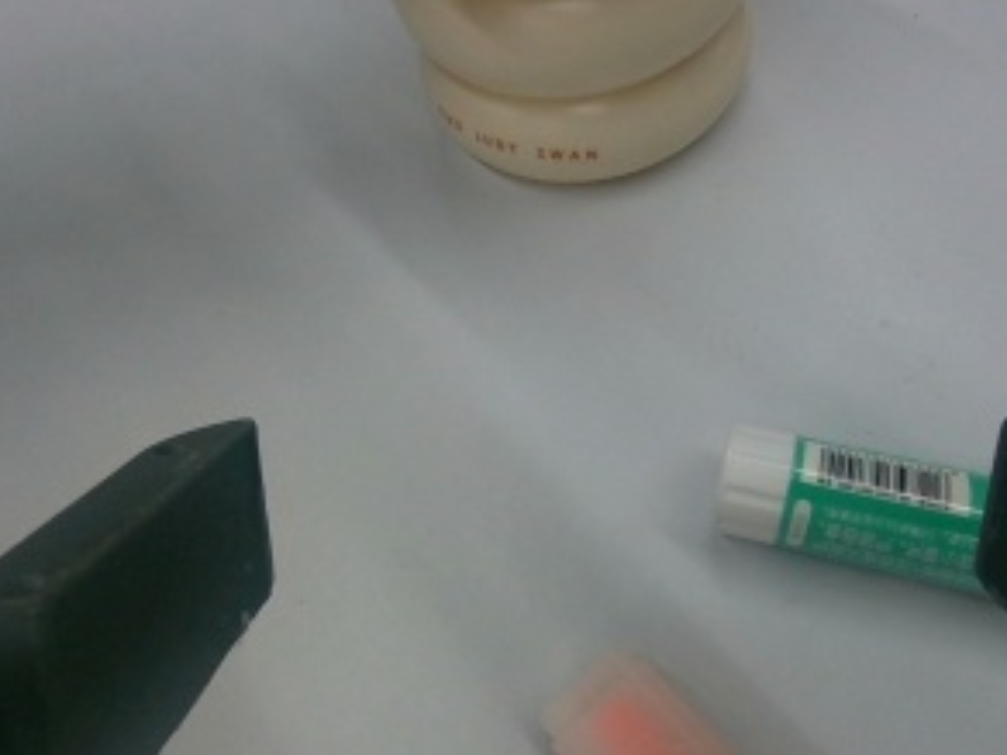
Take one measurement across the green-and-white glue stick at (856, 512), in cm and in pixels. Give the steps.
True span: about 2.4 cm
Edges: (845, 562), (872, 448)
Span in pixels = sqrt((872 - 845)^2 + (562 - 448)^2) = 117 px
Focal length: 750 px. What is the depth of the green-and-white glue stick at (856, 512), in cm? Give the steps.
Depth = focal length * true span / span in pixels = 750 * 2.4 / 117 = 15.4 cm
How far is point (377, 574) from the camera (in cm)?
18.3
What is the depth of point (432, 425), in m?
0.200
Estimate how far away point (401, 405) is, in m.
0.204
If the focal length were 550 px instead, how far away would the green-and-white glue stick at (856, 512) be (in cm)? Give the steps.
Depth = focal length * true span / span in pixels = 550 * 2.4 / 117 = 11.3 cm
